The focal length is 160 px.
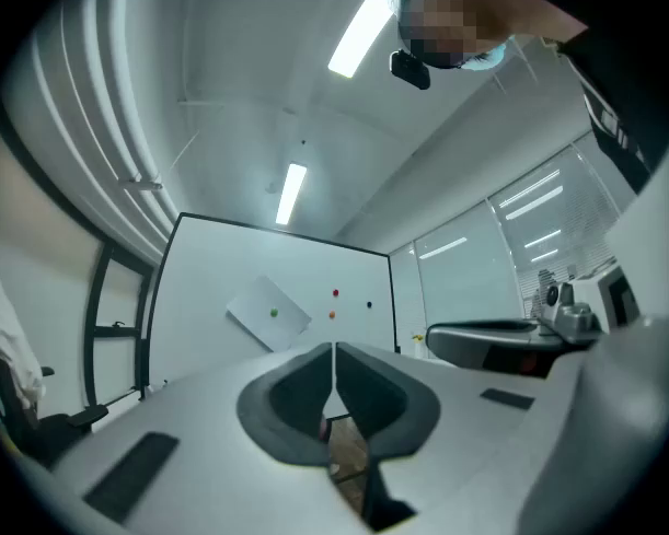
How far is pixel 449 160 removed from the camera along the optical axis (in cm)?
181.3

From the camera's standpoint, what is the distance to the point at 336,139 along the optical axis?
1830 mm

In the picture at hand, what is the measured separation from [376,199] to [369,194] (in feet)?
1.158

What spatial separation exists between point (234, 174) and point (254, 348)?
8.954 feet

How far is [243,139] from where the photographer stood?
1.668m

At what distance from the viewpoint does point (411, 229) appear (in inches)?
96.41

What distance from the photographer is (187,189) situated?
1790 millimetres

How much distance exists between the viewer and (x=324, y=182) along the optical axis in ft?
8.322

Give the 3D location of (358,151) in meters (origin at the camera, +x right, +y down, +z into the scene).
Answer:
(0.341, -1.617, 2.003)

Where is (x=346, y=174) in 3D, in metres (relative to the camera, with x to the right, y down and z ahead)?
(0.195, -1.475, 2.400)

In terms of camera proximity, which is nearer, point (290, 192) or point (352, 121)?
point (352, 121)

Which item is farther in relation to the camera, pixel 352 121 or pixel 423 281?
pixel 423 281

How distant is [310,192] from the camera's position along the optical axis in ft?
8.952

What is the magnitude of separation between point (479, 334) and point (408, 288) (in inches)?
95.81

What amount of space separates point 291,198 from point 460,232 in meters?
2.305

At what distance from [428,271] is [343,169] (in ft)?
6.412

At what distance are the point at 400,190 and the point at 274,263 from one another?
108.03 inches

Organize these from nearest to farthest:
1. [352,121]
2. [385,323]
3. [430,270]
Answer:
[385,323] → [352,121] → [430,270]

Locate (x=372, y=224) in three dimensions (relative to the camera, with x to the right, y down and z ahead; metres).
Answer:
(0.786, -0.874, 3.275)

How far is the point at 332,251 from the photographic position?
88.0cm

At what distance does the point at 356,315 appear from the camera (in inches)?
32.34

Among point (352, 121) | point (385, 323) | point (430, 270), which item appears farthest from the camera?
point (430, 270)
